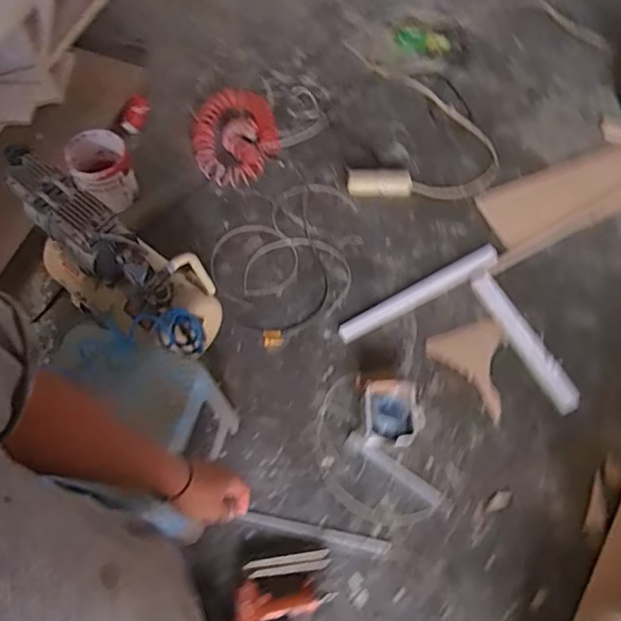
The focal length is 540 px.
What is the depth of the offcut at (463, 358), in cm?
153.5
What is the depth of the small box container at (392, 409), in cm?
143.5
